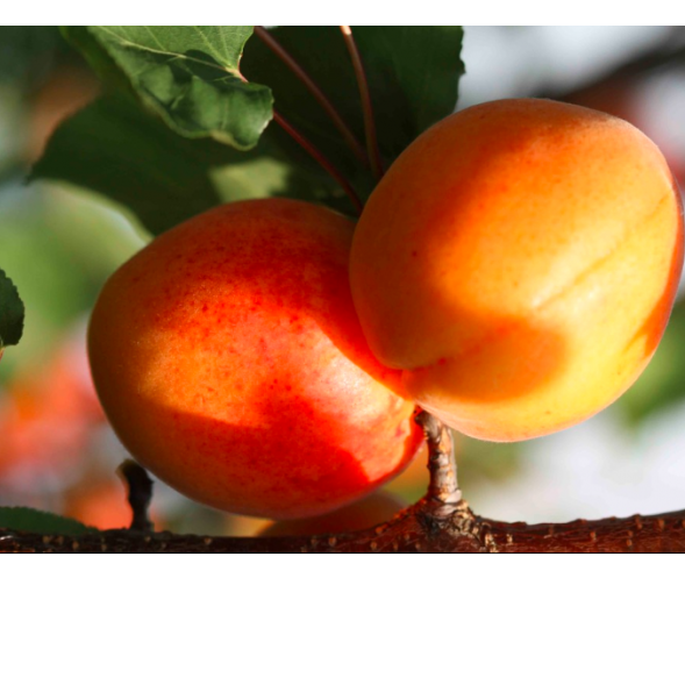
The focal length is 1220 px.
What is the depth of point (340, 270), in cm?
18.2
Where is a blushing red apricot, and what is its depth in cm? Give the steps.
Location: (520, 265)
Endpoints: (422, 405), (620, 121)
Span in the image = sqrt((620 - 422)^2 + (405 - 121)^2) = 346 px
True span ≈ 4.5 cm
Depth = focal length * true span / span in the image = 1220 * 4.5 / 346 = 15.9 cm
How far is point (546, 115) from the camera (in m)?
0.163
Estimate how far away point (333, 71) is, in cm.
20.6
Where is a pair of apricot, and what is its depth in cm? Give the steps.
Location: (397, 309)
Endpoints: (108, 412), (680, 207)
Span in the image = sqrt((680 - 108)^2 + (412 - 207)^2) = 608 px
True span ≈ 8.3 cm
Depth = focal length * true span / span in the image = 1220 * 8.3 / 608 = 16.7 cm
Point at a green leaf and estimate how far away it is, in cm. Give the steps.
Location: (163, 165)
Endpoints: (47, 147), (344, 200)
Span in the image = sqrt((344 - 47)^2 + (200 - 147)^2) = 302 px
True span ≈ 5.7 cm
Depth = focal length * true span / span in the image = 1220 * 5.7 / 302 = 23.0 cm
